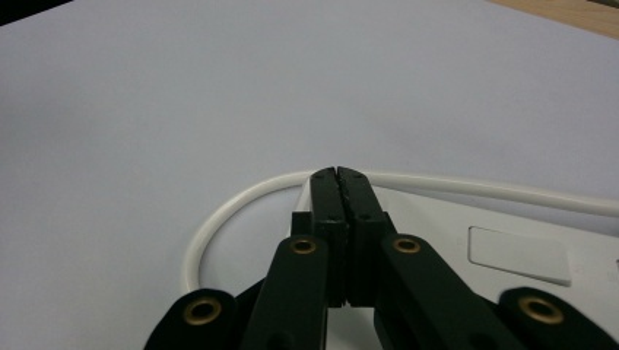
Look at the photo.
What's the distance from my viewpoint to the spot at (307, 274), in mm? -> about 60 mm
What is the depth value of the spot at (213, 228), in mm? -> about 140 mm
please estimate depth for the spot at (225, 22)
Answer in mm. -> about 255 mm
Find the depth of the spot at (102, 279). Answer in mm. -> about 132 mm
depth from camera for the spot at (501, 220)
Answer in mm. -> about 110 mm
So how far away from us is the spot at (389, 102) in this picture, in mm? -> about 186 mm
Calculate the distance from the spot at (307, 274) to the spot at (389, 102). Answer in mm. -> about 148 mm
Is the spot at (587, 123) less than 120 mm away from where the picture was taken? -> no
